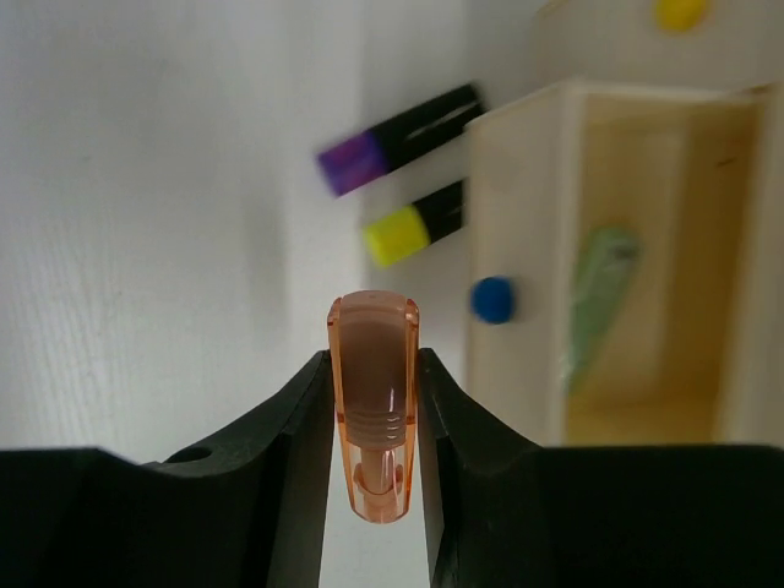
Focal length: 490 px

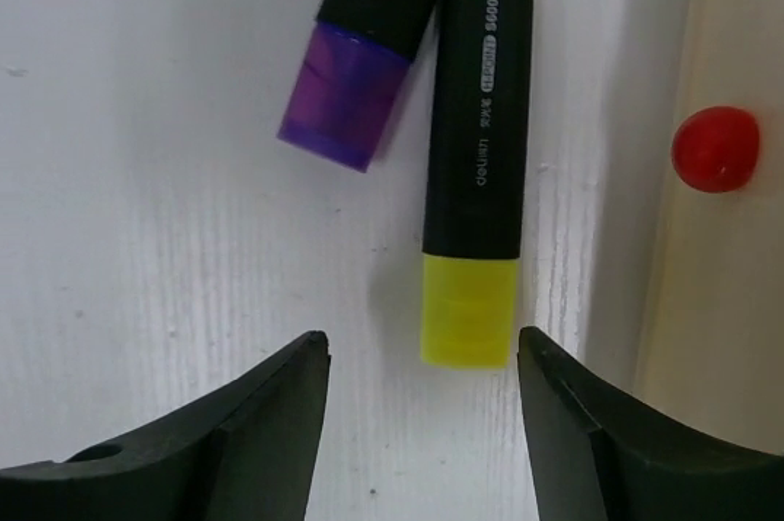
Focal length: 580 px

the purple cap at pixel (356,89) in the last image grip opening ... 1.0 in
